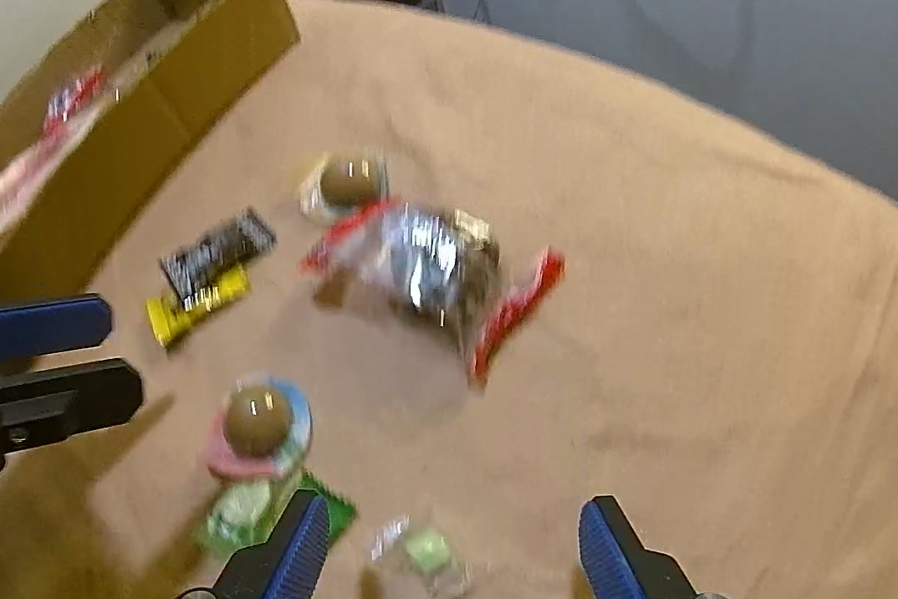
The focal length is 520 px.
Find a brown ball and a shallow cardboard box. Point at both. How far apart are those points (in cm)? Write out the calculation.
Brown ball: pixel (258, 419), depth ≈ 17.6 cm
Shallow cardboard box: pixel (244, 26), depth ≈ 21.9 cm
Gap in the image plane ≈ 21.2 cm
Depth gap = 21.9 − 17.6 = 4.3 cm
Straight-line distance = √(gap in the image plane² + depth gap²) = √(21.2² + 4.3²) = 21.6 cm
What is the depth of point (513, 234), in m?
0.196
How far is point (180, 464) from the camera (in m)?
0.186
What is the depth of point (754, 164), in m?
0.191
